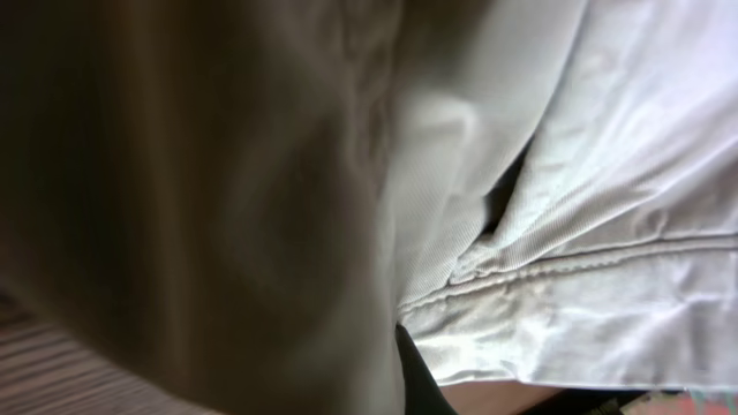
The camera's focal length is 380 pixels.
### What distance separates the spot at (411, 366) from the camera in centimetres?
7.0

